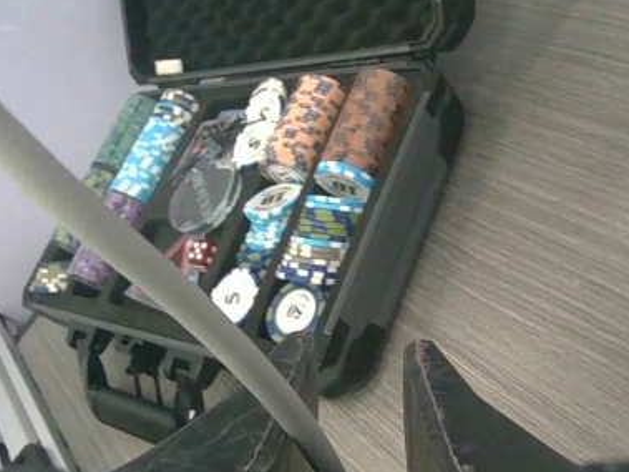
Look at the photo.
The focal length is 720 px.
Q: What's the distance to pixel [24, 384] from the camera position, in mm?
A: 623
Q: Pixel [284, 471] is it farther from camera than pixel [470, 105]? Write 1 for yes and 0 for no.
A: 0
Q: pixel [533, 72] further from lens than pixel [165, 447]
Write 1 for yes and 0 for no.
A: 1
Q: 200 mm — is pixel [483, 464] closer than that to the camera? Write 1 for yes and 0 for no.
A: 1
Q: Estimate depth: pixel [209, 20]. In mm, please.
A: 600
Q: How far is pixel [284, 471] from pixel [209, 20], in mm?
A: 549
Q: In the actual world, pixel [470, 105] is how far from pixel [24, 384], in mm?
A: 435
